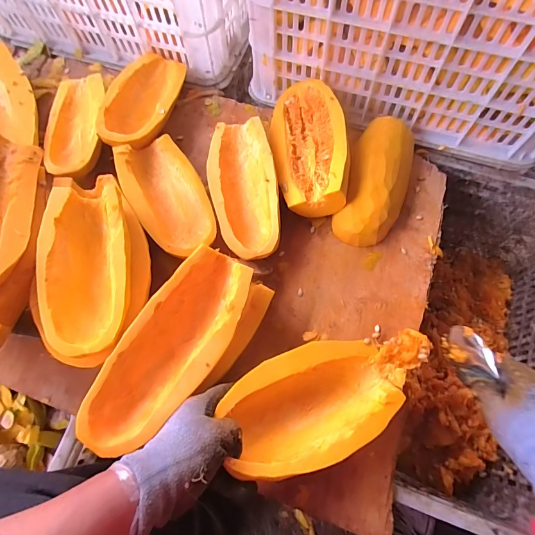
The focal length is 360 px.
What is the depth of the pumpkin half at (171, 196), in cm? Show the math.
Endpoints: (123, 145), (184, 258)
True span ≈ 19.1 cm
Apparent span = √((184 − 123)² + (258 − 145)²) = 128 px
Distance from the camera = focal length × true span / apparent span = 360 × 19.1 / 128 = 53.7 cm
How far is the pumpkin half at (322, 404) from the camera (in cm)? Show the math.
Endpoints: (218, 403), (428, 356)
True span ≈ 25.2 cm
Apparent span = √((428 − 218)² + (403 − 356)²) = 215 px
Distance from the camera = focal length × true span / apparent span = 360 × 25.2 / 215 = 42.2 cm
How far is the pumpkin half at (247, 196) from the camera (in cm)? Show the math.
Endpoints: (232, 124), (256, 259)
True span ≈ 20.9 cm
Apparent span = √((256 − 232)² + (259 − 124)²) = 137 px
Distance from the camera = focal length × true span / apparent span = 360 × 20.9 / 137 = 54.9 cm
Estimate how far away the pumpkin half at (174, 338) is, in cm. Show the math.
Endpoints: (235, 261), (93, 451)
True span ≈ 27.5 cm
Apparent span = √((235 − 93)² + (451 − 261)²) = 237 px
Distance from the camera = focal length × true span / apparent span = 360 × 27.5 / 237 = 41.8 cm
